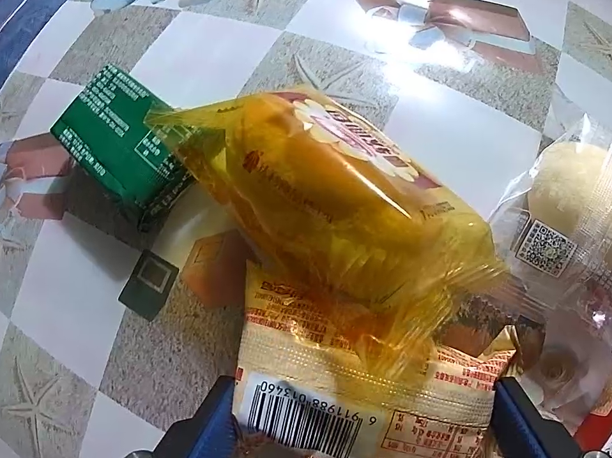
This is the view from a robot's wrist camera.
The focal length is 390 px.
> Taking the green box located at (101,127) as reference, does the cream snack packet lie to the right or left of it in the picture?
Right
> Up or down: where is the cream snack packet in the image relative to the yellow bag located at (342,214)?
Down
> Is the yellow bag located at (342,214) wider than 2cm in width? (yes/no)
Yes
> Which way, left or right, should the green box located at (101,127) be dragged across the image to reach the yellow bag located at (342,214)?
Right
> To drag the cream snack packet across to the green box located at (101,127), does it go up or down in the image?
Up
